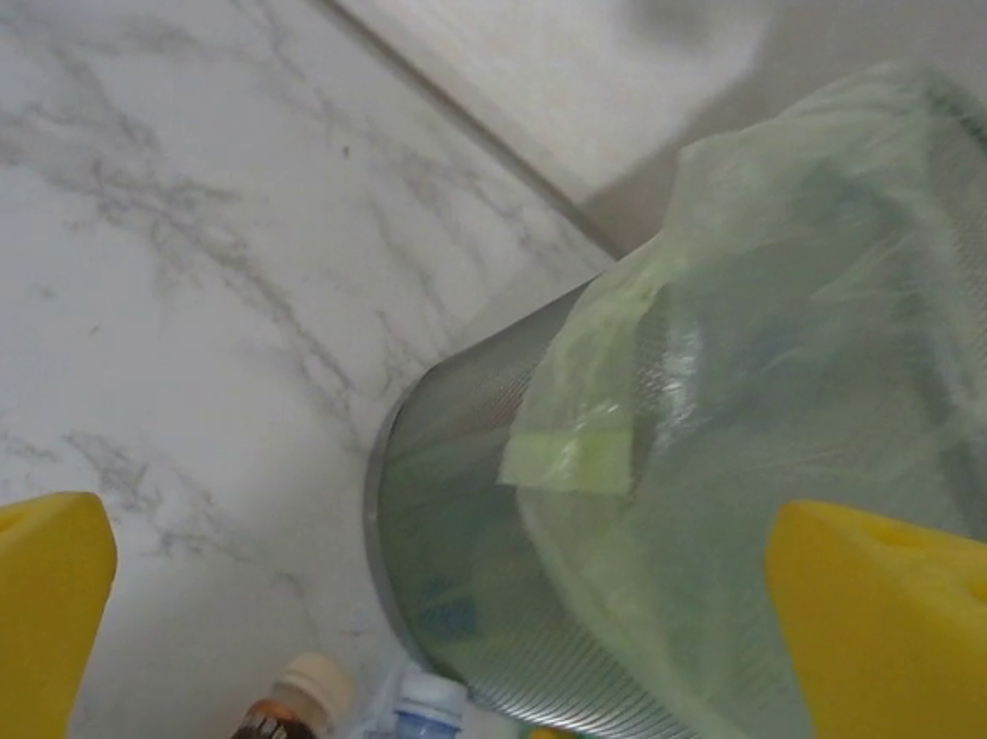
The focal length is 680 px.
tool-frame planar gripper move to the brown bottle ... 56 mm left, then 212 mm down
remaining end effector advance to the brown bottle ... 102 mm
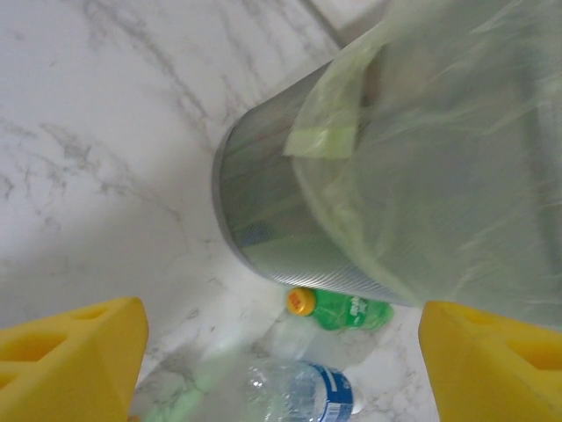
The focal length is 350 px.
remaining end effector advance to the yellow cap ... 205 mm
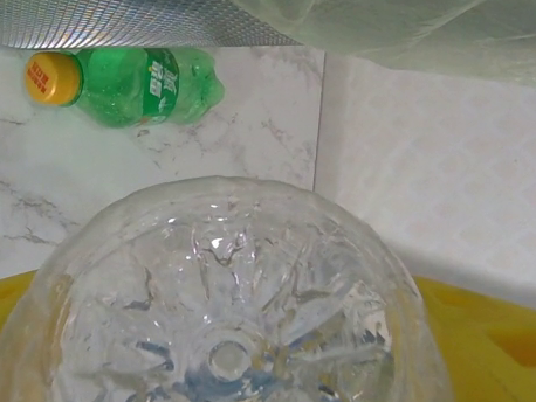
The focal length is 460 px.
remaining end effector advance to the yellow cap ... 173 mm
